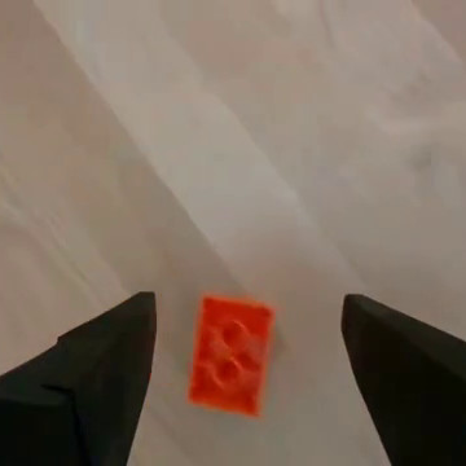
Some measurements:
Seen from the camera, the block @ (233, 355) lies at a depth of 0.171 m.
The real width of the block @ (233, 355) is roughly 0.031 m.
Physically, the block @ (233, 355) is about 0.045 m in length.
